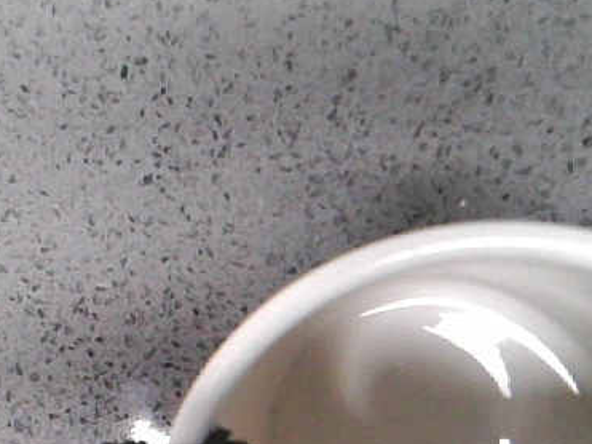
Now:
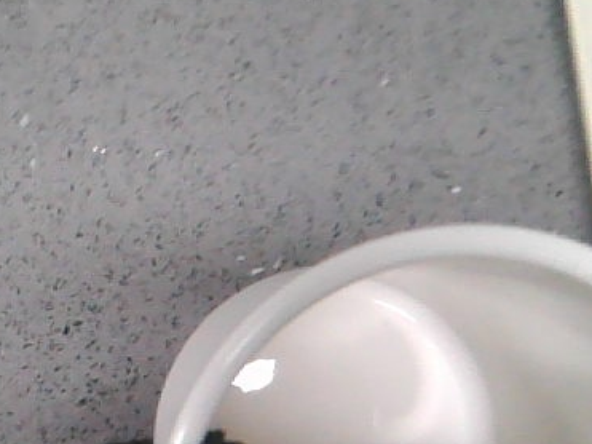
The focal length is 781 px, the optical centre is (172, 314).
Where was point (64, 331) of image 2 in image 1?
[121, 73]
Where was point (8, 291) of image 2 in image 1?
[41, 10]
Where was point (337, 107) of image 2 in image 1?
out of view
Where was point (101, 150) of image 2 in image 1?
out of view
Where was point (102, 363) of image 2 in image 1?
[176, 123]
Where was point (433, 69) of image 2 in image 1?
out of view
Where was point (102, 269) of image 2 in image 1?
out of view
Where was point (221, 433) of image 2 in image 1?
on the gripper
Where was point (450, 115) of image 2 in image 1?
out of view
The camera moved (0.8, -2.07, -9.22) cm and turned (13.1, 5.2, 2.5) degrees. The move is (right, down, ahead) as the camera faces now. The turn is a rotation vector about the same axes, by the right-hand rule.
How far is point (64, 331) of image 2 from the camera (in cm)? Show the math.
In image 1: (121, 73)
Lens distortion: small
Without the rotation = (121, 73) rotated by (-13.1, -5.2, -2.5) degrees = (46, 261)
Disparity in y = 261 − 331 = -70 px
Pixels from centre = 261 − 314 = -53 px
Depth = (focal length × move down − pixels from centre × move ahead) ÷ disparity = (781 × (-2.07) − (-53) × (-9.22)) ÷ (-70) = (-1616.67 − 488.66) ÷ (-70) = -2105.33 ÷ (-70) = 30.1 cm
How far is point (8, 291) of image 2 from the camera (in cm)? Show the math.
In image 1: (41, 10)
Lens distortion: small
Without the rotation = (41, 10) rotated by (-13.1, -5.2, -2.5) degrees = (-32, 205)
Disparity in y = 205 − 291 = -86 px
Pixels from centre = 205 − 314 = -109 px
Depth = (focal length × move down − pixels from centre × move ahead) ÷ disparity = (781 × (-2.07) − (-109) × (-9.22)) ÷ (-86) = (-1616.67 − 1004.98) ÷ (-86) = -2621.65 ÷ (-86) = 30.5 cm
